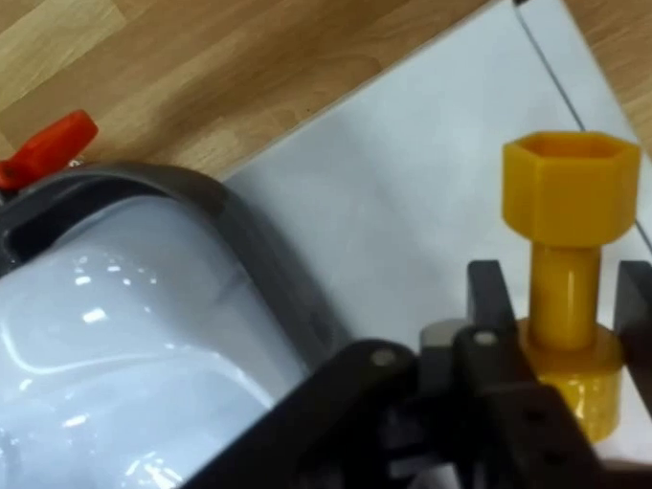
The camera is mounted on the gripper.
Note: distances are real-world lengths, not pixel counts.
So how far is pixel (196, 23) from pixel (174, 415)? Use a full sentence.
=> The direct distance between pixel (196, 23) and pixel (174, 415) works out to 17.6 cm.
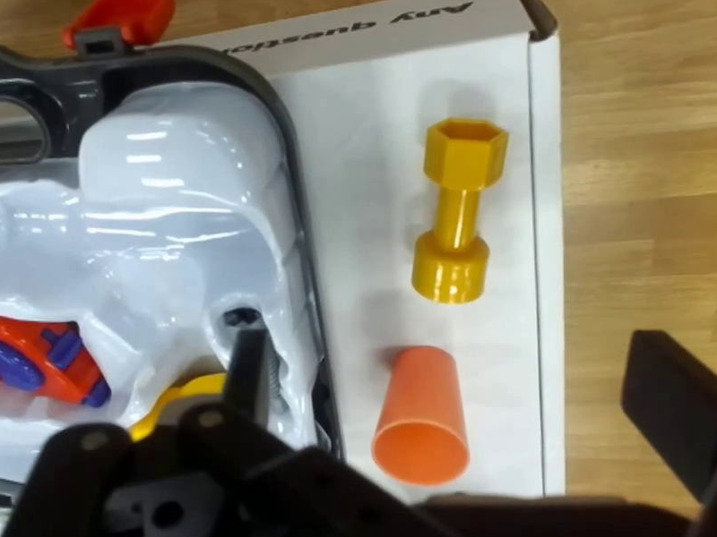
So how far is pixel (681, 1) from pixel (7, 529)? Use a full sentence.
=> The direct distance between pixel (681, 1) and pixel (7, 529) works out to 36.6 cm.
